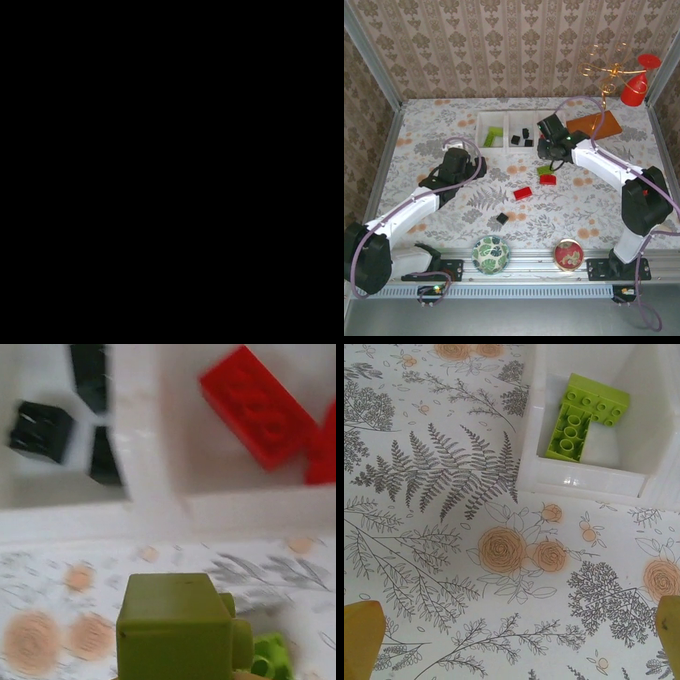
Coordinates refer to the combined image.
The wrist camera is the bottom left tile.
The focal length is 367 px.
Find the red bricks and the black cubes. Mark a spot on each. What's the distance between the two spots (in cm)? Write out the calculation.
Red bricks: pixel (260, 404), depth ≈ 19.7 cm
Black cubes: pixel (55, 423), depth ≈ 22.4 cm
Gap across the image ≈ 12.1 cm
Depth gap = 22.4 - 19.7 = 2.7 cm
Total distance = sqrt(gap across the image^2 + depth gap^2) = sqrt(12.1^2 + 2.7^2) = 12.4 cm
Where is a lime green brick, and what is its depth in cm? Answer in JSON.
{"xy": [174, 656], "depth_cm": 6.4}
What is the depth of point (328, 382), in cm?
21.3
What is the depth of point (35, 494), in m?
0.243
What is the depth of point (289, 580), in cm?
20.9
